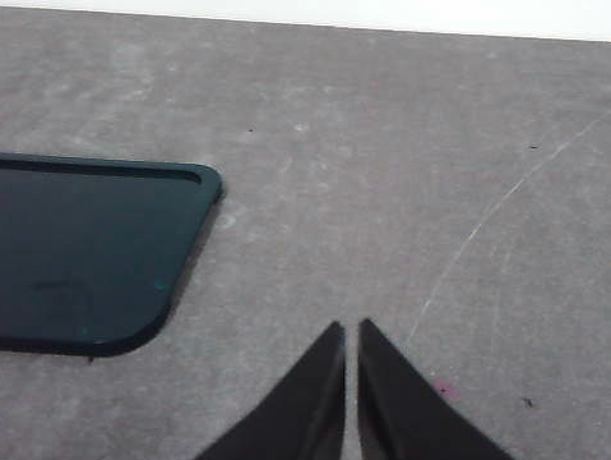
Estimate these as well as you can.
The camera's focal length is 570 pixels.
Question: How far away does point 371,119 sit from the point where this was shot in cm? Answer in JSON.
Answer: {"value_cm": 47.5}

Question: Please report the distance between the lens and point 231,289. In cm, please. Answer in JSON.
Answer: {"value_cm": 30.6}

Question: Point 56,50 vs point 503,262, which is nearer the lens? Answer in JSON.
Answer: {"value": "point 503,262"}

